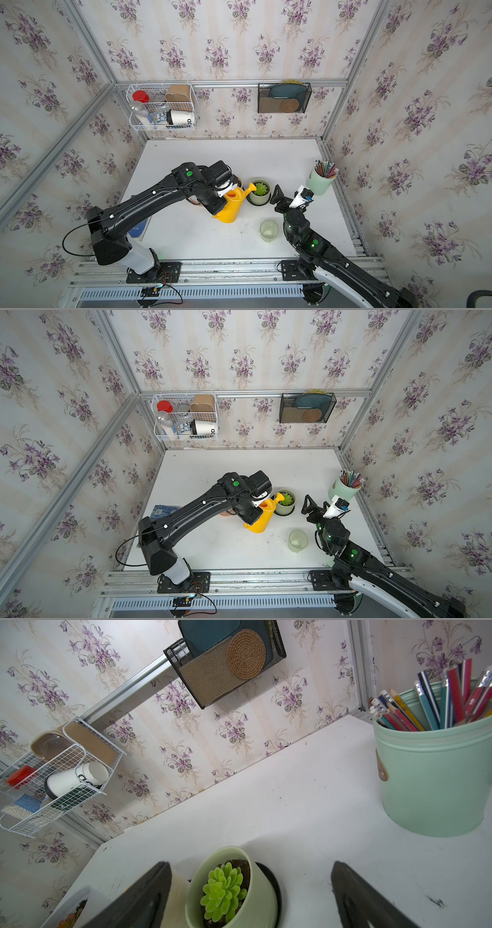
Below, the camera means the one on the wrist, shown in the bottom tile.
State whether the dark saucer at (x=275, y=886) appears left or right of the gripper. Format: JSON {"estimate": "right"}
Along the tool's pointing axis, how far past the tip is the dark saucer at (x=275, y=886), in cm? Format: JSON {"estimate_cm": 10.4}
